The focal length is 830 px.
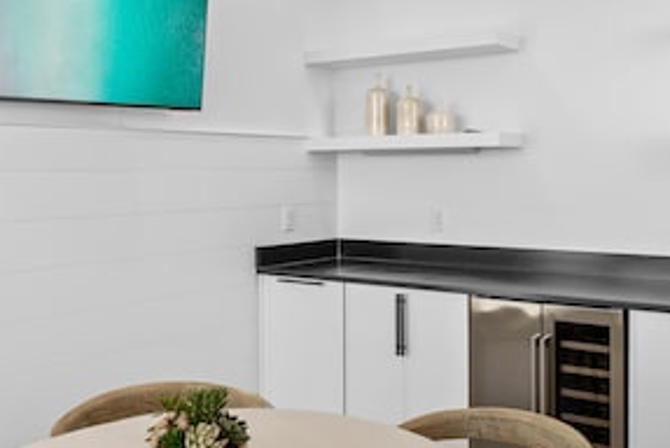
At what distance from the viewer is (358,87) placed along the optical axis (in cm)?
414

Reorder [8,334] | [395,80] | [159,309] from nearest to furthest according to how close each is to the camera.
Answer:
[8,334] → [159,309] → [395,80]

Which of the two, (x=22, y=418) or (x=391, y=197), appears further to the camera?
(x=391, y=197)

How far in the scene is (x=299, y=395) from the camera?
368 cm

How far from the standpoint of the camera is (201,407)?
1.52 m

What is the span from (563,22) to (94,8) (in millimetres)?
1929

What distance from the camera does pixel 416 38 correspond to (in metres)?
3.72

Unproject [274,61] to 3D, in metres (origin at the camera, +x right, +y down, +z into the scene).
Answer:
(-0.28, -0.76, 3.86)

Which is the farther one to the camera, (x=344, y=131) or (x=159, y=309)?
(x=344, y=131)

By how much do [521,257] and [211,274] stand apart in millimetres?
1355

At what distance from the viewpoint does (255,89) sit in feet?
12.3

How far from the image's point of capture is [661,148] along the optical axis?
3.26m

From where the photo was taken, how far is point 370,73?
4.09 m

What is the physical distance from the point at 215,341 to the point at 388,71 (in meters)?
1.53

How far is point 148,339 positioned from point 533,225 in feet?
5.57

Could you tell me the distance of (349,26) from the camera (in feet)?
13.8

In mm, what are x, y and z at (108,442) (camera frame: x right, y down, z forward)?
(-480, 462, 1785)

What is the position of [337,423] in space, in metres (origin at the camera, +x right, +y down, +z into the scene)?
(0.01, 0.45, 1.90)

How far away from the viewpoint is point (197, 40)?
10.8 ft

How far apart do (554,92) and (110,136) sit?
186 centimetres

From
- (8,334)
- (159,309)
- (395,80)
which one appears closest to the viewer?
(8,334)

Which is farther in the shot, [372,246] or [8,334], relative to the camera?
[372,246]

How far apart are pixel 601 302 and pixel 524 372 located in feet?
1.32
